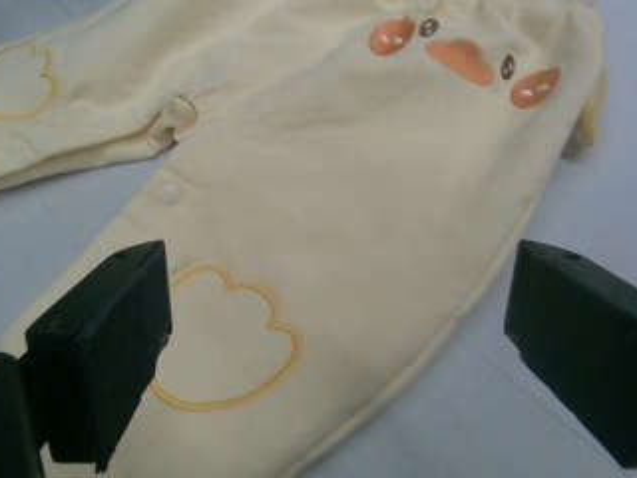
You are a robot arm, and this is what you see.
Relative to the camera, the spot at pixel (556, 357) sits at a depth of 8 centimeters.
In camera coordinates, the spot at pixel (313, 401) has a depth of 15 centimeters.
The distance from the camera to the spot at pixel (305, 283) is 18 centimeters.
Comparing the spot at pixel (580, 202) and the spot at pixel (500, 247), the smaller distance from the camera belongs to the spot at pixel (500, 247).
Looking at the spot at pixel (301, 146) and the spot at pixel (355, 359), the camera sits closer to the spot at pixel (355, 359).
